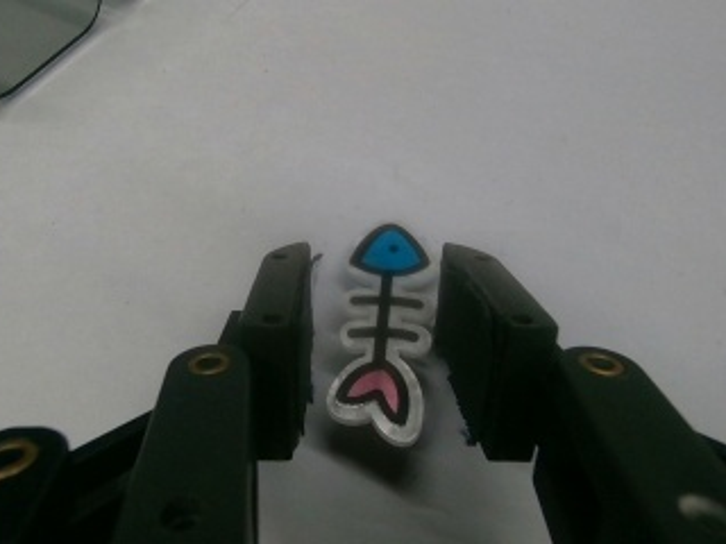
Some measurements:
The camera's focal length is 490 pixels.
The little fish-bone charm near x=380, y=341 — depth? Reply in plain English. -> Approximately 0.088 metres.
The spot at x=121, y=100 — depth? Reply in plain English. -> Approximately 0.140 metres.
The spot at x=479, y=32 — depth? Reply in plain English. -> Approximately 0.166 metres.
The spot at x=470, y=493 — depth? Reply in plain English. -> Approximately 0.095 metres.
